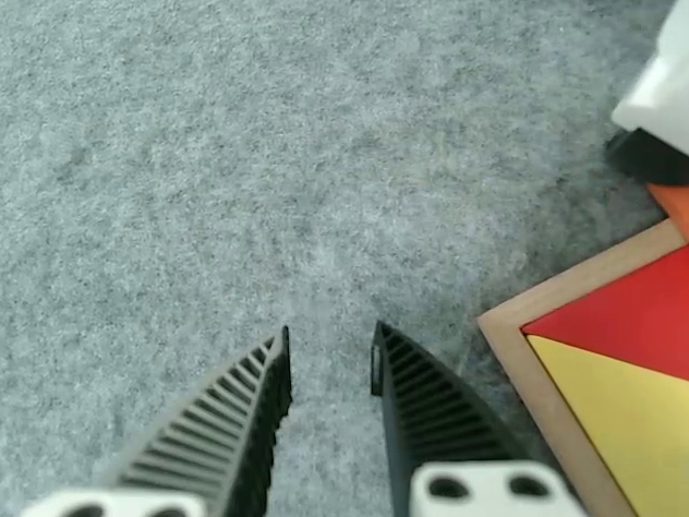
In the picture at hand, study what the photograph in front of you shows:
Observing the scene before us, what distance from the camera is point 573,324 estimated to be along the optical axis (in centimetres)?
15.3

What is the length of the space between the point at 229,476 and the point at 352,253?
10.8 centimetres

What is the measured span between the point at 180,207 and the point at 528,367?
0.145m

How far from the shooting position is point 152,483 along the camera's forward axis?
3.09 inches

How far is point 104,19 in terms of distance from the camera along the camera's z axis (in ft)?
0.780

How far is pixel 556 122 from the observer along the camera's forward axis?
6.84 inches

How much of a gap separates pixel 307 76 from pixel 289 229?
66 mm

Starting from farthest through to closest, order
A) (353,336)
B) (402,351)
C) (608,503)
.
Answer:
(353,336) → (608,503) → (402,351)

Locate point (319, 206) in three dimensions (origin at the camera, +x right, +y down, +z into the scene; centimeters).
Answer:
(-0.9, -2.0, 18.8)

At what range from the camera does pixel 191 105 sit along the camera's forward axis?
0.214 metres

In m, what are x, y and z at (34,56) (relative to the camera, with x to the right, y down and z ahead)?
(-0.151, -0.099, 0.242)

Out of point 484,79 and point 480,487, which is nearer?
point 480,487

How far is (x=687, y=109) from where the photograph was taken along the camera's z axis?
4.66 inches

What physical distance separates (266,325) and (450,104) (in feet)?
0.352

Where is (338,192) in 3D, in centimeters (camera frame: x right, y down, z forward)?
(-0.2, -2.5, 18.7)

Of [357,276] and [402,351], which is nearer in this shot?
[402,351]

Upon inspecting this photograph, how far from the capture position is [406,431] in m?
0.089

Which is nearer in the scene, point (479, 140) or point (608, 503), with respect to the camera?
point (608, 503)

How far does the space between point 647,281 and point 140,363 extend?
17.7cm

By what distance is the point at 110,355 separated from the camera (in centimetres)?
19.1

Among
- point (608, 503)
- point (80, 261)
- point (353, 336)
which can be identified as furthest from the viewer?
point (80, 261)

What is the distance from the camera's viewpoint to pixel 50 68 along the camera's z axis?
239 mm

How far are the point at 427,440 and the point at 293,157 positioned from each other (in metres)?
0.136
